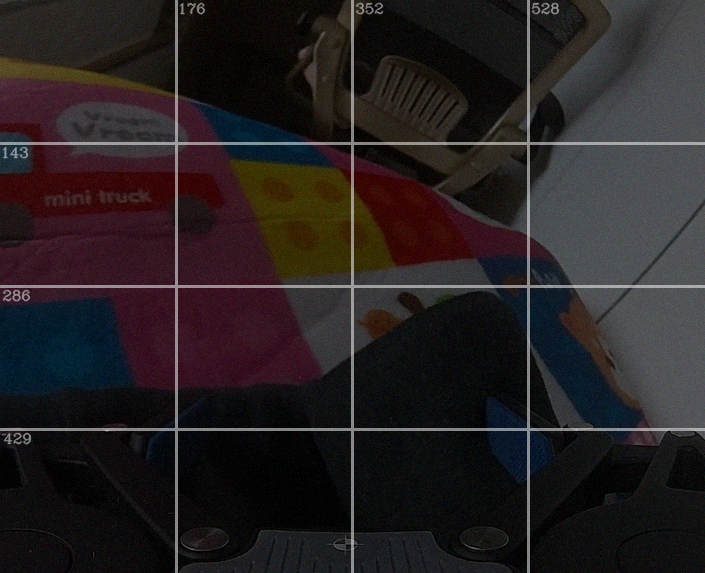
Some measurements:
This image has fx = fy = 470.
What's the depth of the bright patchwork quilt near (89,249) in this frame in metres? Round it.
0.20m.
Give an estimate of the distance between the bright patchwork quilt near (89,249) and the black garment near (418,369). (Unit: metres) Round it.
0.16m.
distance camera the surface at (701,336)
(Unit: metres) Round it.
0.44m.
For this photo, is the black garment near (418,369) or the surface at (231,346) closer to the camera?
The black garment near (418,369).
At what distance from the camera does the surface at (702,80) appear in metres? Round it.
0.54m.
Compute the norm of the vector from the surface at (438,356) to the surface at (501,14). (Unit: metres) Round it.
0.86m.
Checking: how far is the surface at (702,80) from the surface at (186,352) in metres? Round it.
0.78m.
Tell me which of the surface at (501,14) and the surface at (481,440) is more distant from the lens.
The surface at (501,14).
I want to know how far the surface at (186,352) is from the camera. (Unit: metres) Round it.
0.20m.
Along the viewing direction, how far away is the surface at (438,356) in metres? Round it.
0.14m.
